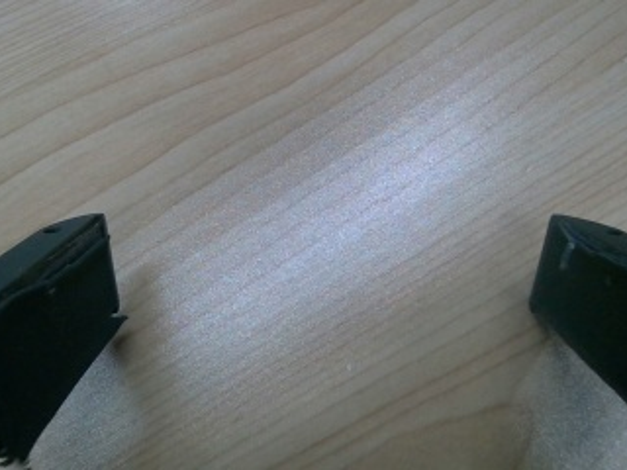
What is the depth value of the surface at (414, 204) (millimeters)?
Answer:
112 millimeters
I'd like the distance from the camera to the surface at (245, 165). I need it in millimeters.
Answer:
115 millimeters
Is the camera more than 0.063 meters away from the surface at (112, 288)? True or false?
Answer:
true
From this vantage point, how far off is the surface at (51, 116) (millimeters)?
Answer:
119 millimeters
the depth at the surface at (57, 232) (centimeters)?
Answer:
7.6 centimeters
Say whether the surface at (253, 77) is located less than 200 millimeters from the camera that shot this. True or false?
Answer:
true
